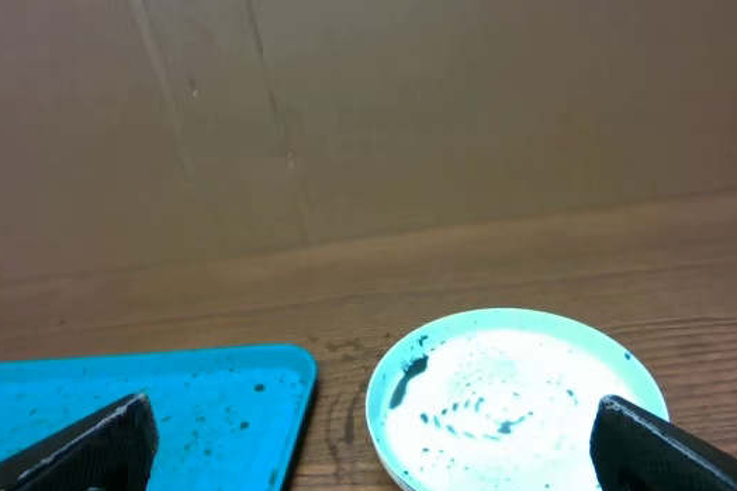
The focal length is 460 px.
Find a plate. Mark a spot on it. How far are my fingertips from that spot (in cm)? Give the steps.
Where the fingertips would meet: pixel (370, 418), depth: about 9.5 cm
Plate: pixel (490, 384), depth: about 32.9 cm
Forward = object depth - fingertip depth = 32.9 - 9.5 = 23.4 cm
Right of the fingertips: about 8.6 cm
Down from the fingertips: about 6.1 cm
Straight-line distance = sqrt(forward^2 + right^2 + down^2) = sqrt(23.4^2 + 8.6^2 + 6.1^2) = 25.7 cm
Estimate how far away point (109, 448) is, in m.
0.079
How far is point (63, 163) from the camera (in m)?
0.634
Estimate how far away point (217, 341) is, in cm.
46.8
